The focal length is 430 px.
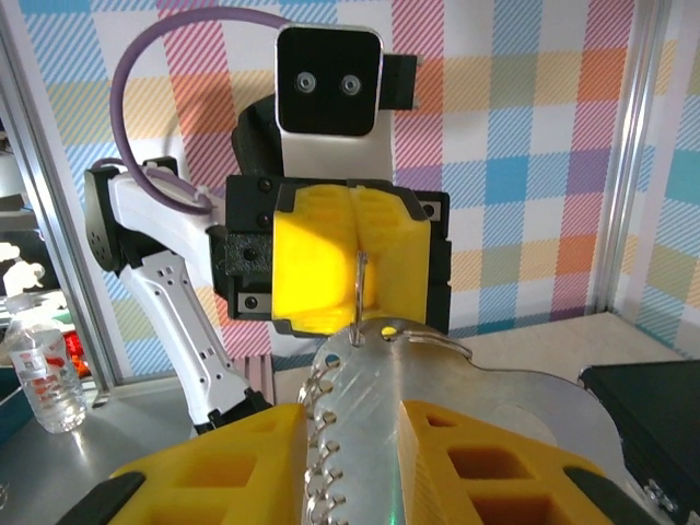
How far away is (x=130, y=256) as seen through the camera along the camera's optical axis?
0.461 metres

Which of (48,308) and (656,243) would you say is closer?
(656,243)

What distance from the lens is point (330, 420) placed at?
0.354 ft

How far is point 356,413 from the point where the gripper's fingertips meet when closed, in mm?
14

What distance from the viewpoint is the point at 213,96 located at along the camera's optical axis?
672 mm

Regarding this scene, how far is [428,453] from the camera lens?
68mm

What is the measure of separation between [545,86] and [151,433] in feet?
2.895

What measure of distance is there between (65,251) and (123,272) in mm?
292

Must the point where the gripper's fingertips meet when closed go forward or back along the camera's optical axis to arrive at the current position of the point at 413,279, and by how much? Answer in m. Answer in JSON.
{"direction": "forward", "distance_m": 0.036}

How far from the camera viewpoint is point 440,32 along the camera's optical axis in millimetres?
690

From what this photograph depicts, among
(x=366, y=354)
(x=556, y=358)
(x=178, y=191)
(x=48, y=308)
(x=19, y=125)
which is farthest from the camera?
(x=48, y=308)

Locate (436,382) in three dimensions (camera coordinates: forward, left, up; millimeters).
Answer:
(106, -23, -29)

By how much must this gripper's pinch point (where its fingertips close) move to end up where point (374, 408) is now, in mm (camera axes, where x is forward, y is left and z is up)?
(13, -6, 0)

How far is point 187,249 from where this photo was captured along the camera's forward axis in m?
0.372

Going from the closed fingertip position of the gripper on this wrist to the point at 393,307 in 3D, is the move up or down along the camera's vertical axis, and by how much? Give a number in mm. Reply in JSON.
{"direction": "up", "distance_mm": 23}

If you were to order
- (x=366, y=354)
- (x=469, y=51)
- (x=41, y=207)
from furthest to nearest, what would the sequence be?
(x=469, y=51) > (x=41, y=207) > (x=366, y=354)

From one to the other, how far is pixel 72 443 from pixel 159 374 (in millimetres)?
179

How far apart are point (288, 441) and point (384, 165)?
0.479ft

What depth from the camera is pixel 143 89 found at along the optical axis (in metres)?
0.649

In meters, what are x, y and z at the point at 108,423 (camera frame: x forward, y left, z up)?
(0.694, 0.385, -0.260)

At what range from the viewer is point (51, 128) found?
0.641 meters

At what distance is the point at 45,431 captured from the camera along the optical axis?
0.682 metres

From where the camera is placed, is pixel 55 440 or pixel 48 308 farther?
pixel 48 308

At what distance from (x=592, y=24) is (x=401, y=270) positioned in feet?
2.769

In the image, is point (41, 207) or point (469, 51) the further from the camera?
point (469, 51)

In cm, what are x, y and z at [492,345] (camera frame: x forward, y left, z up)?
(82.5, -28.4, -15.6)

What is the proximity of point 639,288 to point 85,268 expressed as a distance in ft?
3.427
